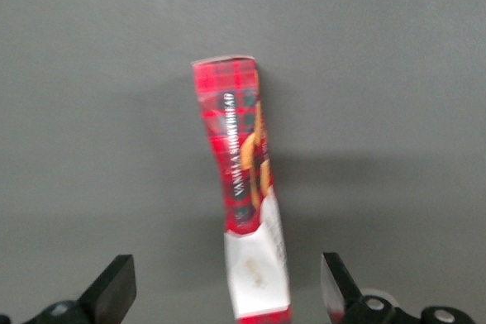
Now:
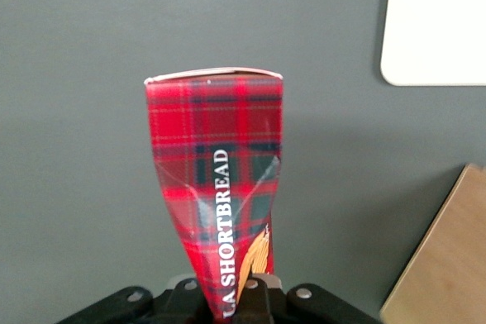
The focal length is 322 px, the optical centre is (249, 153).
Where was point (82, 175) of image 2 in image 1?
[39, 300]
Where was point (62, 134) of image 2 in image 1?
[10, 237]
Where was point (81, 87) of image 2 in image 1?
[42, 166]
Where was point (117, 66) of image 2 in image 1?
[100, 134]
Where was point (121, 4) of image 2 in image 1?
[110, 39]
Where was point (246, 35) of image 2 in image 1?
[307, 85]
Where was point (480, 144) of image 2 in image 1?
out of view
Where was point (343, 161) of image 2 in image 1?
[452, 277]
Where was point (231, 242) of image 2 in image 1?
moved
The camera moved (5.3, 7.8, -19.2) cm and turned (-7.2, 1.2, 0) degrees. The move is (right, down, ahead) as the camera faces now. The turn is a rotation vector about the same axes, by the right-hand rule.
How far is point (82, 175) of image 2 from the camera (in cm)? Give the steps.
Match in image 1: (39, 300)
Lens distortion: small
With the camera's turn undone = (39, 300) rotated by (7.2, -1.2, 0) degrees = (40, 255)
Parallax in y = 255 − 175 = 80 px
Pixels from centre = 255 − 153 = 102 px
Depth = (focal length × move down − pixels from centre × move ahead) / parallax = (322 × 7.8 − 102 × (-19.2)) / 80 = (2511.6 − (-1958.4)) / 80 = 4470 / 80 = 55.9 cm
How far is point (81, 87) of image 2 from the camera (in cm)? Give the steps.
Match in image 1: (42, 166)
Lens distortion: small
With the camera's turn undone = (42, 166) rotated by (7.2, -1.2, 0) degrees = (32, 125)
Parallax in x = 32 − 81 = -49 px
Pixels from centre = 32 − 249 = -217 px
Depth = (focal length × move right − pixels from centre × move ahead) / parallax = (322 × 5.3 − (-217) × (-19.2)) / (-49) = (1706.6 − 4166.4) / (-49) = -2459.8 / (-49) = 50.2 cm
